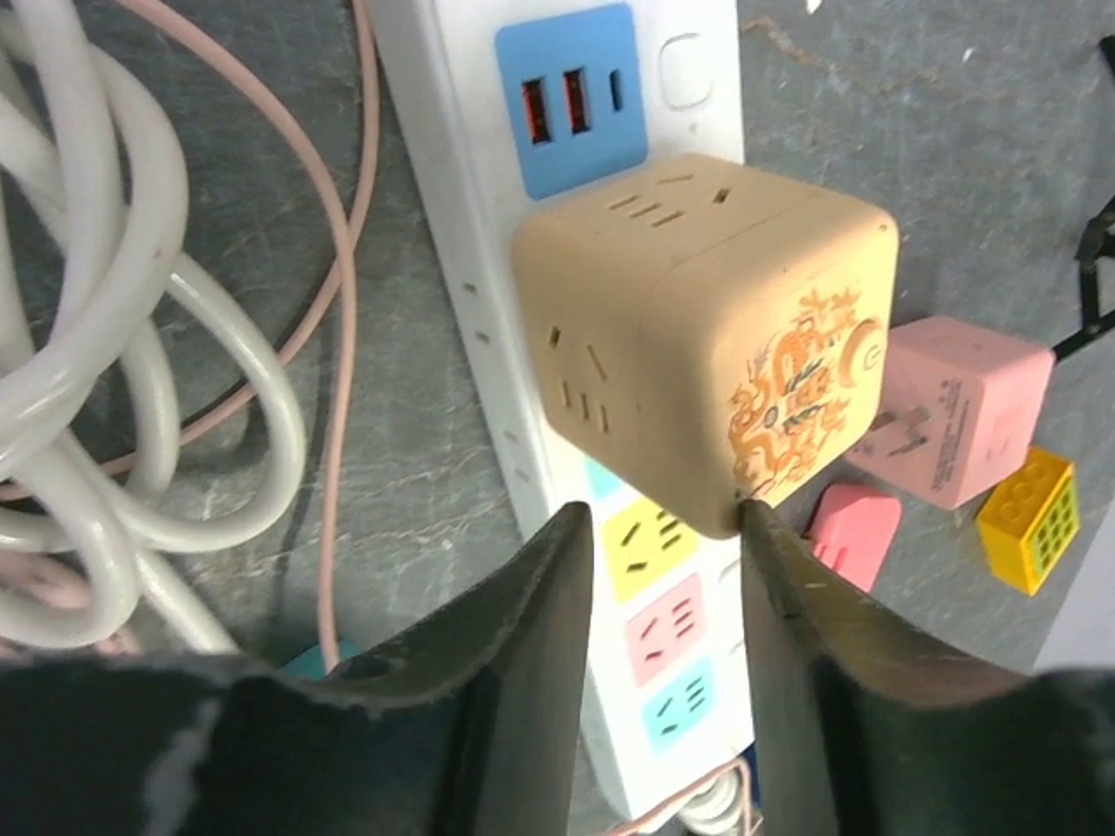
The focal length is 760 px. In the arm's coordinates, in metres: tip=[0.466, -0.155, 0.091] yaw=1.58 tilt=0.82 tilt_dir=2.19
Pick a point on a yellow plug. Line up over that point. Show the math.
Yellow plug: pixel (704, 270)
Where the gripper would land: (650, 507)
Gap right in the picture ≈ 0.004 m
Gap up in the picture ≈ 0.049 m
Picture right, in the arm's axes = (cos(yaw), sin(yaw)) = (cos(1.58), sin(1.58)) = (-0.009, 1.000)
Picture up, in the arm's axes = (-sin(yaw), cos(yaw)) = (-1.000, -0.009)
Move = gap right * picture right + gap up * picture up = 0.004 * (-0.009, 1.000) + 0.049 * (-1.000, -0.009) = (-0.049, 0.004) m
Target = tip + move = (0.466, -0.155) + (-0.049, 0.004) = (0.417, -0.151) m
Distance to move = sqrt((-0.049)^2 + 0.004^2) = 0.049 m
Lined up to begin with (within 0.02 m)? 0.049 >= 0.02, so no
